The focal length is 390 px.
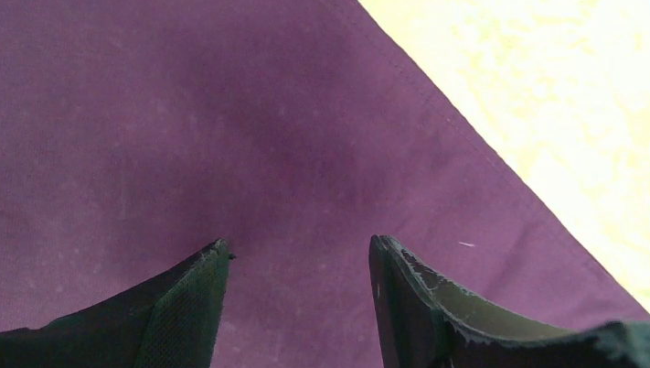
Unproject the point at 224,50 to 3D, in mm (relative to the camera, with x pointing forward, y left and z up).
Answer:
(145, 38, 50)

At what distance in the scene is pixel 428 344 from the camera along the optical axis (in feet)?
0.247

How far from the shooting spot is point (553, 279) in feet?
0.701

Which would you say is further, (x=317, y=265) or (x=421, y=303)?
(x=317, y=265)

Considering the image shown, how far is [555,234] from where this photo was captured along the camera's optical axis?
0.210 metres

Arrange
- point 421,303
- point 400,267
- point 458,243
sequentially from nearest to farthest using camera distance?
point 421,303 < point 400,267 < point 458,243

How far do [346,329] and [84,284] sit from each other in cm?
10.8

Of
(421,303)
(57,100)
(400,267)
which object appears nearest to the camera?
(421,303)

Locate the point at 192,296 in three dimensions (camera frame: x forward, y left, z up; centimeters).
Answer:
(10.1, 3.4, -2.9)

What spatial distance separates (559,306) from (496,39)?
0.490ft

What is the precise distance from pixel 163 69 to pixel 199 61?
13 millimetres

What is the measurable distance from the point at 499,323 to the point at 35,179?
0.147 m

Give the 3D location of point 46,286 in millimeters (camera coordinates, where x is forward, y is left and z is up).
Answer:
(139, 99, -36)

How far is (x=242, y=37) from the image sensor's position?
0.480 feet

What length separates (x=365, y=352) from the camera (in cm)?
18.3

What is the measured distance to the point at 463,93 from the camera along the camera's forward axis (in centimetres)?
18.0

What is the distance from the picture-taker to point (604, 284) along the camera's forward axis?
227 mm

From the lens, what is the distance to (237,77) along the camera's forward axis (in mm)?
148

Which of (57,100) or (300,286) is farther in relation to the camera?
(300,286)

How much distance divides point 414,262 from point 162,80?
10.7 cm

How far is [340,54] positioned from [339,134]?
0.032 meters

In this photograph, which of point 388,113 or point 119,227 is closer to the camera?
point 119,227

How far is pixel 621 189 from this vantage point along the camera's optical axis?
22.2 cm
